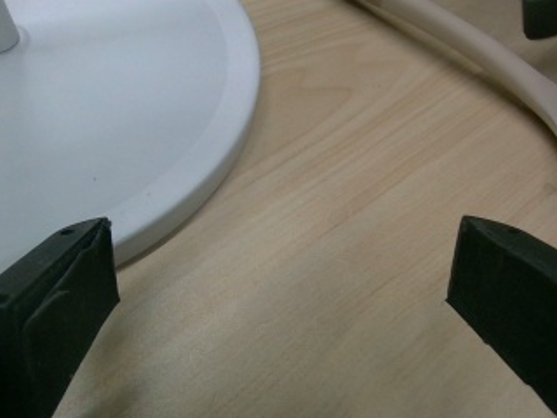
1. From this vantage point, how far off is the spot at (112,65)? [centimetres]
approx. 14.3 centimeters
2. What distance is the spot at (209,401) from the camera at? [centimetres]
approx. 10.1 centimeters
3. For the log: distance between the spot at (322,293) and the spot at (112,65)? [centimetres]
approx. 11.7 centimeters
